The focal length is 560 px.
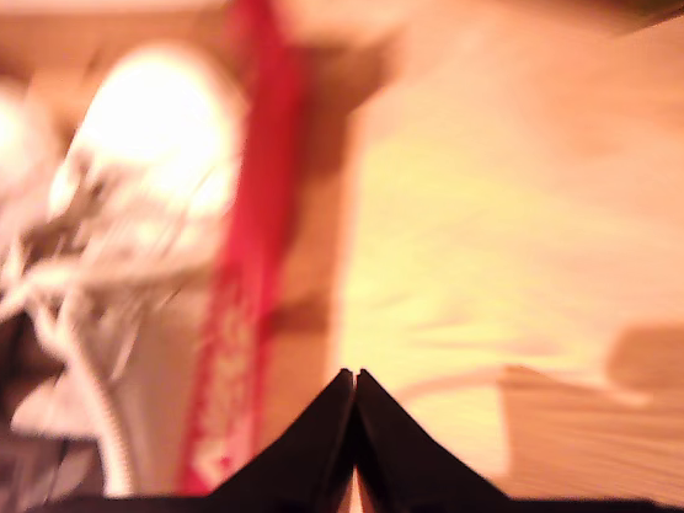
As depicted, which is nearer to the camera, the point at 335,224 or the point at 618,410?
the point at 618,410

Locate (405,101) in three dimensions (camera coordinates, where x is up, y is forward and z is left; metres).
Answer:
(0.082, 0.298, -0.034)

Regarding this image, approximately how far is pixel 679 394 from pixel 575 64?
0.170 meters

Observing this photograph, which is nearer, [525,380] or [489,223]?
[525,380]

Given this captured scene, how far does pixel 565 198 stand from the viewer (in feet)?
0.871

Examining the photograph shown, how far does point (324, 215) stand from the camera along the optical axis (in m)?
0.279

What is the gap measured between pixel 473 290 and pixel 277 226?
0.100 meters

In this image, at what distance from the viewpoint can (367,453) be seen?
0.105 metres

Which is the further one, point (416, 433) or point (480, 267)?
point (480, 267)

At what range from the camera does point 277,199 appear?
28.4 cm

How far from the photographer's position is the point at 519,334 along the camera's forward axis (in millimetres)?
245

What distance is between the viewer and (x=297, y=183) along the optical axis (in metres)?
0.288

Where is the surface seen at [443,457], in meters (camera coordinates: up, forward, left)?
(-0.032, 0.089, -0.016)

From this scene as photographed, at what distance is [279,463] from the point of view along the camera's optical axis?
0.286 ft

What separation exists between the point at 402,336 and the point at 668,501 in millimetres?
120

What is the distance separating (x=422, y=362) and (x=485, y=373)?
27 millimetres

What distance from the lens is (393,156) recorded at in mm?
286

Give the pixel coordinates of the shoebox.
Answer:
[254,252]
